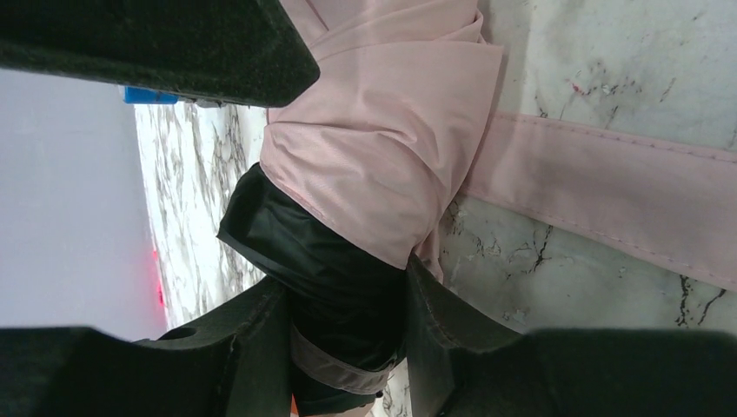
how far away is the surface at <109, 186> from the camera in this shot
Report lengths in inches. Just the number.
21.5
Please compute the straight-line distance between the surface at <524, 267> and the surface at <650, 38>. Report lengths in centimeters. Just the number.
7.0
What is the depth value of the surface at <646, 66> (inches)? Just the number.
3.5
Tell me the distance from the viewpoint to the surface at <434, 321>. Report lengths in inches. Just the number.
3.2
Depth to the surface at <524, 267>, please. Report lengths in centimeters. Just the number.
12.3
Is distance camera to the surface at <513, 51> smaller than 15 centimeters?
yes
